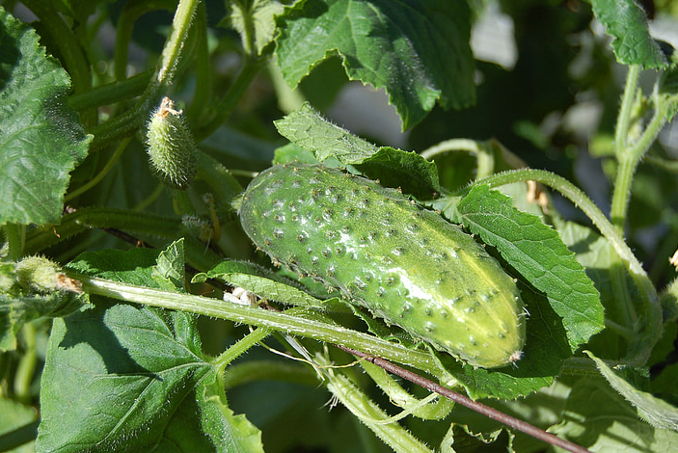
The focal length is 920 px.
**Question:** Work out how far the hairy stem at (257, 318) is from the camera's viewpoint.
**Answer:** 30.6 centimetres.

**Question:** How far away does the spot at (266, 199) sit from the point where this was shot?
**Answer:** 32.4 centimetres.

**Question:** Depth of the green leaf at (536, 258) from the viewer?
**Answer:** 30.8 centimetres.

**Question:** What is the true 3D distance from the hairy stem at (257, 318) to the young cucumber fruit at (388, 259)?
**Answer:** 4.8 centimetres.

